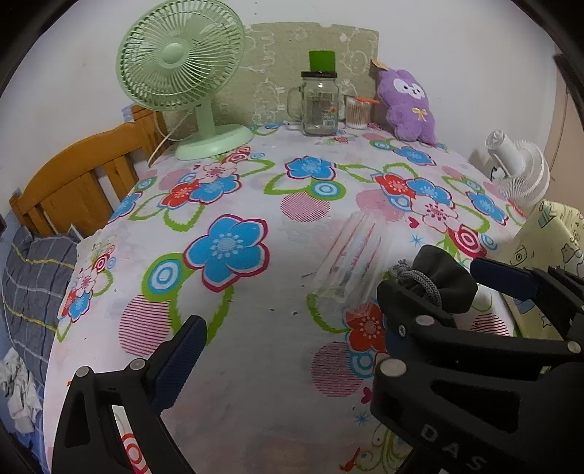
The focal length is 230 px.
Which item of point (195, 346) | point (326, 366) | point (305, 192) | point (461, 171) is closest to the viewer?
point (195, 346)

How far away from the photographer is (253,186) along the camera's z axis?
0.276 metres

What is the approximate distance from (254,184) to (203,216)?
81 millimetres

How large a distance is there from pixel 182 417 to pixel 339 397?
0.102 m

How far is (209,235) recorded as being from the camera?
21.5cm

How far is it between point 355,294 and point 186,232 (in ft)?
0.589

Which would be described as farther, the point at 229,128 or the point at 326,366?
the point at 229,128

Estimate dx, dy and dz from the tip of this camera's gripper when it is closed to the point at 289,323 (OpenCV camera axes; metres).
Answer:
(-0.003, 0.013, 0.020)

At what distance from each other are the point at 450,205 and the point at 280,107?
0.451 m

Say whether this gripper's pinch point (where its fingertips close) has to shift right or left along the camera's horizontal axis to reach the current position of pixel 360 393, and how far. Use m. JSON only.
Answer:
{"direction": "right", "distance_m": 0.041}

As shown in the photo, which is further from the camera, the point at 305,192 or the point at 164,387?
the point at 305,192

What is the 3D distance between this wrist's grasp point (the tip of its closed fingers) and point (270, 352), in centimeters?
3.3

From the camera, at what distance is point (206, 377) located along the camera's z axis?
123mm

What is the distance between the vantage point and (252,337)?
144mm

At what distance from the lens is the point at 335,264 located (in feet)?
0.538

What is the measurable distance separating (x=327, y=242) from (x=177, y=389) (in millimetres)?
166

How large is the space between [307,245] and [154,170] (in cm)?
36.3

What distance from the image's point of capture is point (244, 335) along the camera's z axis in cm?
14.5

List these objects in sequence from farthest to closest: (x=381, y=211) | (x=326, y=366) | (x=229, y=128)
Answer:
1. (x=229, y=128)
2. (x=381, y=211)
3. (x=326, y=366)

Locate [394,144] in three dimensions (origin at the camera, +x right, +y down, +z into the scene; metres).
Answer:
(0.206, -0.227, 0.389)

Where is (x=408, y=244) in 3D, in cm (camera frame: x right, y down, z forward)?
(11.0, -1.0, 19.6)

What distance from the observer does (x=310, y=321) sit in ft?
0.495

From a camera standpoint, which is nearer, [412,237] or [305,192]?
[412,237]

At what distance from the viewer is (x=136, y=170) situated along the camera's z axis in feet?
1.664

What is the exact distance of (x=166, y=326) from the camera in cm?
14.8

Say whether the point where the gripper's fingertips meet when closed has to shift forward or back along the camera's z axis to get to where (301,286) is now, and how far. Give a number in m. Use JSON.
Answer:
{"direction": "forward", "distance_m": 0.041}

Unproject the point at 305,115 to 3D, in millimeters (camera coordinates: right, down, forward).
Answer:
(22, -276, 384)
